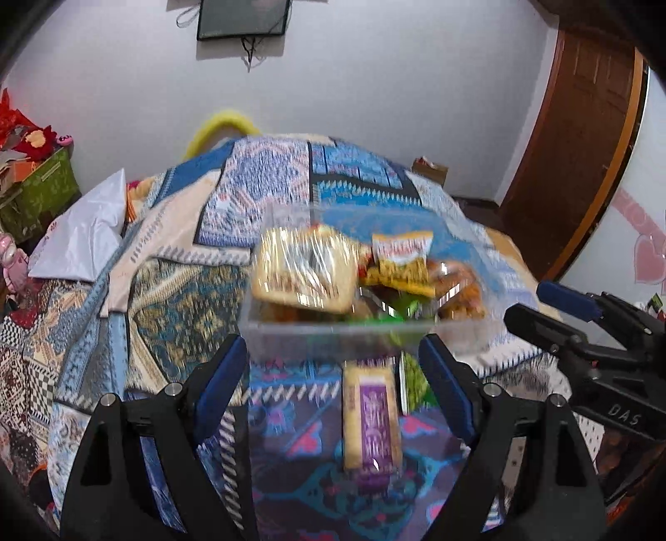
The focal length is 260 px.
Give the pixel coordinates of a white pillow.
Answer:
(83,232)

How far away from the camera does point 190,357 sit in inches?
8.64

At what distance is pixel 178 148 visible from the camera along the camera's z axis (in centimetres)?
102.5

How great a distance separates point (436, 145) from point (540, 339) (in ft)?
5.43

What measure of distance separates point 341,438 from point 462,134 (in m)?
1.80

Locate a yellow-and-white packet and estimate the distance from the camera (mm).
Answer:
(401,254), 237 mm

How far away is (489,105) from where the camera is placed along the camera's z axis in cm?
123.0

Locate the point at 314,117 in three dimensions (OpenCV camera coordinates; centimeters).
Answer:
(-9.7, -76.9, 113.5)

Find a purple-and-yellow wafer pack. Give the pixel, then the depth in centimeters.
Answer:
(372, 424), 16.0 centimeters

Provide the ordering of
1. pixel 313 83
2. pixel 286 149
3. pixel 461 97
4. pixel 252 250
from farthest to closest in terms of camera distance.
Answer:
pixel 461 97, pixel 313 83, pixel 286 149, pixel 252 250

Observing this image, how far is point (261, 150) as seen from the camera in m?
0.44

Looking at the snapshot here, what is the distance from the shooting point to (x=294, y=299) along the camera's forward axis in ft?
0.56

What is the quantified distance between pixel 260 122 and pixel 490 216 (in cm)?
185.0

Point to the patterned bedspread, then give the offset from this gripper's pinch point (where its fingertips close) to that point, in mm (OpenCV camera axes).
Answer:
[175,300], offset (-190, 3, 134)

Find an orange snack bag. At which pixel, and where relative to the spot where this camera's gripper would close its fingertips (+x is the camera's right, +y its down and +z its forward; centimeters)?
(458, 286), offset (11.3, -1.8, 8.2)

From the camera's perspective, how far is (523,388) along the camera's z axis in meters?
0.20

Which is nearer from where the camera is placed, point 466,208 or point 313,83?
point 313,83

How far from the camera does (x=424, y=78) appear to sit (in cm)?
106.6

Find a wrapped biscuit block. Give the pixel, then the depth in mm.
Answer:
[306,271], 176 mm

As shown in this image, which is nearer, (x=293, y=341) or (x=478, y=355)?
(x=293, y=341)

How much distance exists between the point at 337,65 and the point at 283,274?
4.132 feet

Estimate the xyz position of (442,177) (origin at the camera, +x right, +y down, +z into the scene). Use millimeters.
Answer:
(579, -485, 1214)

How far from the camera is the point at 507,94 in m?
1.17
